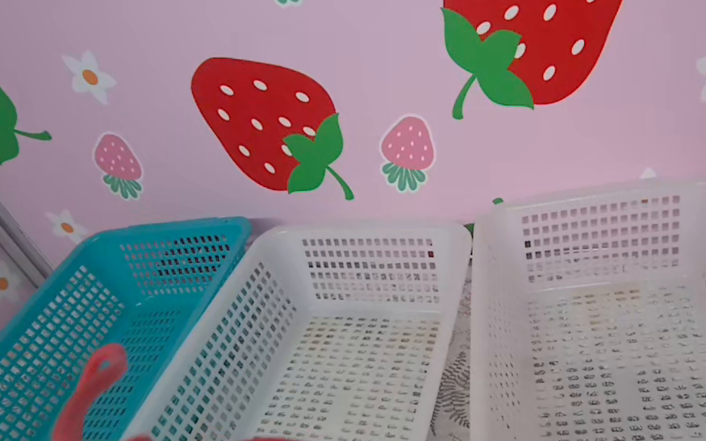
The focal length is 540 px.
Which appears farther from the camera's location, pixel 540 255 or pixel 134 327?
pixel 134 327

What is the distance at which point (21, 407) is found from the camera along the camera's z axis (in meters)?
0.667

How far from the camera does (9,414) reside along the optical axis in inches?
25.70

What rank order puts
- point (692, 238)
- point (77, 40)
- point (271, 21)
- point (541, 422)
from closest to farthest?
point (541, 422) < point (692, 238) < point (271, 21) < point (77, 40)

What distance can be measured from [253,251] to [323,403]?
18.3 centimetres

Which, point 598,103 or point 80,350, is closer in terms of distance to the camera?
point 598,103

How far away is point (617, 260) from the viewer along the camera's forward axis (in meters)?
0.563

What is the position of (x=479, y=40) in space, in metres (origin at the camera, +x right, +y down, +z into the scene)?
(0.135, -0.173, 0.565)

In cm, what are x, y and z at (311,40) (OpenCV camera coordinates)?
(-3.9, -18.1, 62.1)

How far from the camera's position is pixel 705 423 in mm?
420

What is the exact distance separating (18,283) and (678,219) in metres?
0.960

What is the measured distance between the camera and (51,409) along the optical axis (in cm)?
69.3

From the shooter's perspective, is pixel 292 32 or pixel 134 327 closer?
pixel 292 32

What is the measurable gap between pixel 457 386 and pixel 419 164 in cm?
25.8

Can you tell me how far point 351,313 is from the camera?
2.183 ft

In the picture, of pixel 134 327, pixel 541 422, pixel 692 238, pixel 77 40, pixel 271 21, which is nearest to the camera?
pixel 541 422

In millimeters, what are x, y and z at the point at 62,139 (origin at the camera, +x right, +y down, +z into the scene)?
(-378, -97, 800)

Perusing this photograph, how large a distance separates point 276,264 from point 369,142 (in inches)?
6.97

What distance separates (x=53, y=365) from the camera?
0.710m

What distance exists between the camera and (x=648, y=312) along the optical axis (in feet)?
1.730

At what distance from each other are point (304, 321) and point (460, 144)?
0.905ft

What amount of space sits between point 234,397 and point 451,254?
26.9 centimetres

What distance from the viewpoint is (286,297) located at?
26.34 inches
